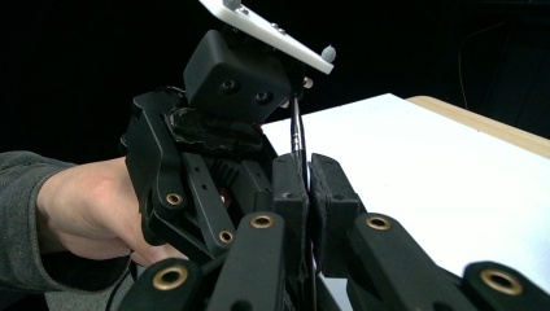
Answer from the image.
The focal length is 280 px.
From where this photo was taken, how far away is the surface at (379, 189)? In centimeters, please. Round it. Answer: 34 centimeters
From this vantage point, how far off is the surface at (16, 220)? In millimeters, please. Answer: 166 millimeters
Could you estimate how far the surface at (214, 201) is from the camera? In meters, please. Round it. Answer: 0.11 meters
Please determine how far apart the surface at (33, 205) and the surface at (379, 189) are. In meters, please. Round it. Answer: 0.32 meters
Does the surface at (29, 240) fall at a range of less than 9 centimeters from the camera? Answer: No
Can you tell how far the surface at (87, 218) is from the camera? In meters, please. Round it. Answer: 0.15 meters
